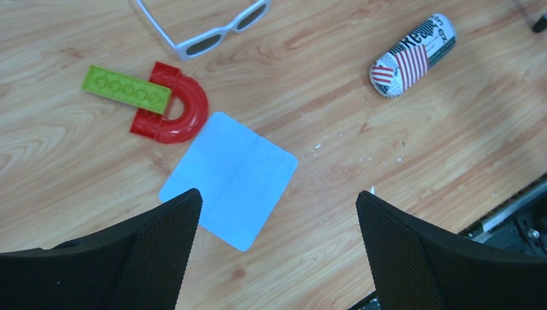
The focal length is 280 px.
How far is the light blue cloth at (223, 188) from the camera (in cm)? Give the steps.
True size: about 13.8 cm
Endpoints: (201, 225), (257, 135)
Size in the image = sqrt((257 - 201)^2 + (225 - 135)^2) = 106 px
Depth = focal length * true size / size in the image = 280 * 13.8 / 106 = 36.5 cm
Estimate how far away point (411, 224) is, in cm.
9.4
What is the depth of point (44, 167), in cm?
33.2
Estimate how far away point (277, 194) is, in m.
0.374
